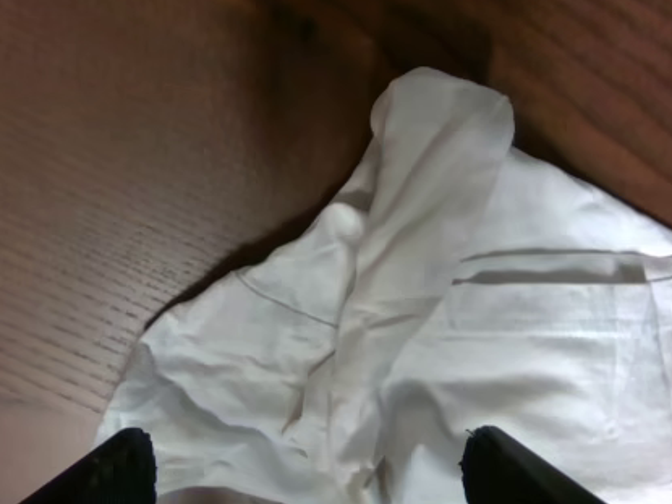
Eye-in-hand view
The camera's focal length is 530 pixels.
Quick one: fingertip distance to the white cloth at (x=478, y=300)?
(A) 0.583 m
(B) 0.281 m
(C) 0.136 m
(C) 0.136 m
